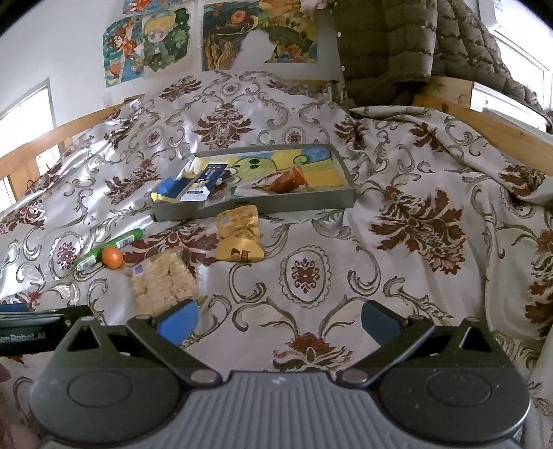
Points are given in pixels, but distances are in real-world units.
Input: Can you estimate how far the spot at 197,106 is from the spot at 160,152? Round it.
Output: 8 inches.
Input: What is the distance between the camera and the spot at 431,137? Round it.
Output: 17 inches.
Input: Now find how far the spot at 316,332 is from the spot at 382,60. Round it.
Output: 32 inches.
